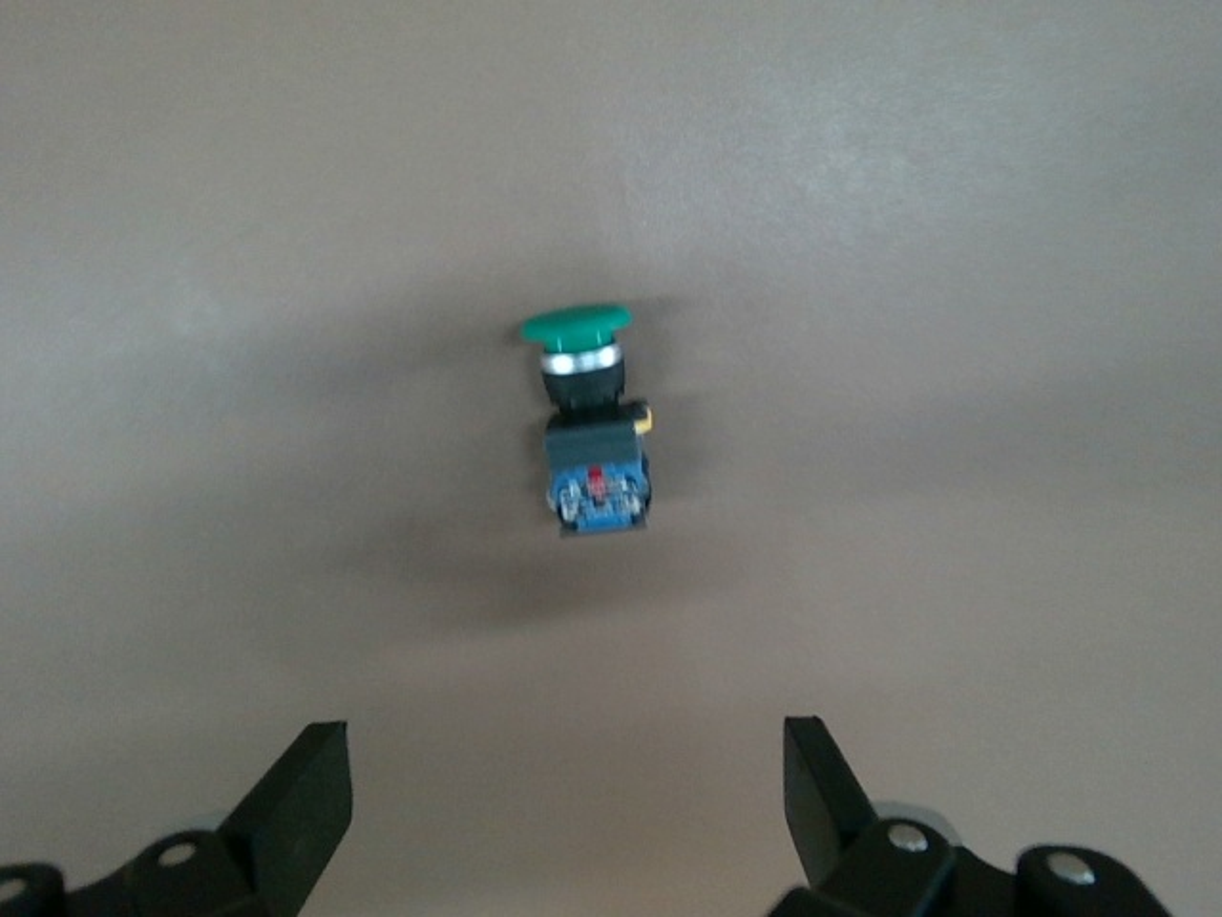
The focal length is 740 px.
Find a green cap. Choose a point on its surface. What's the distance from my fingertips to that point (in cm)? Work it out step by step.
Where the fingertips would meet: at (566, 730), depth: about 16.4 cm
Green cap: at (575, 329), depth: about 24.9 cm
Forward = object depth - fingertip depth = 24.9 - 16.4 = 8.5 cm
Right of the fingertips: about -0.3 cm
Down from the fingertips: about -10.4 cm
Total distance = sqrt(forward^2 + right^2 + down^2) = sqrt(8.5^2 + (-0.3)^2 + (-10.4)^2) = 13.4 cm
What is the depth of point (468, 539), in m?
0.301
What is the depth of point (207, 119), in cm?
26.0
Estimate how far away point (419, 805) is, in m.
0.339
